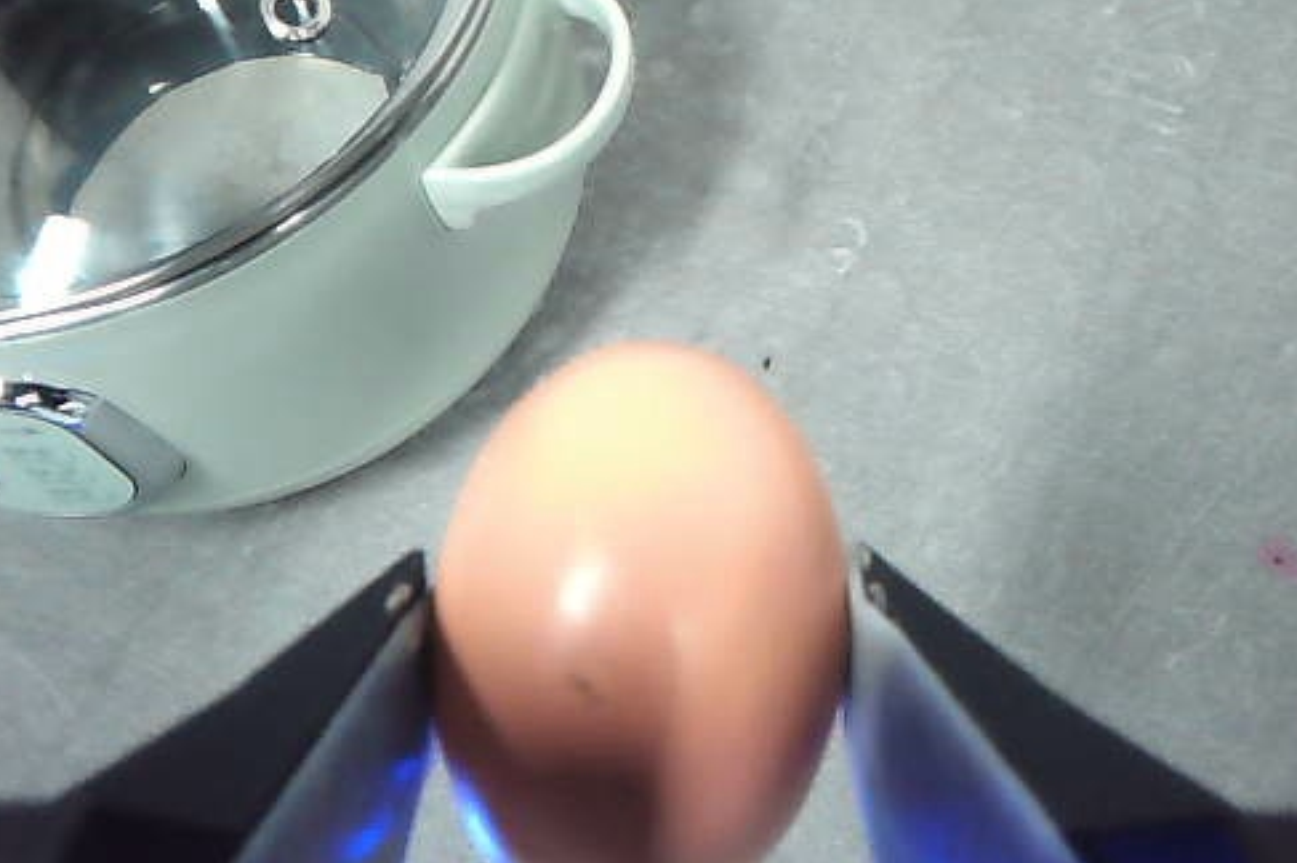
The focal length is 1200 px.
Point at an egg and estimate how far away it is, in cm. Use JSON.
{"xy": [637, 574], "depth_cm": 10.4}
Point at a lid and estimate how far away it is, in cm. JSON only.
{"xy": [46, 115], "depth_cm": 41.4}
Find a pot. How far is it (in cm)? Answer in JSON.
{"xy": [177, 174], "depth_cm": 41.4}
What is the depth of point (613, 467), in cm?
11.1
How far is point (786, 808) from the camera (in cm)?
11.1
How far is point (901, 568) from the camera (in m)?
0.36
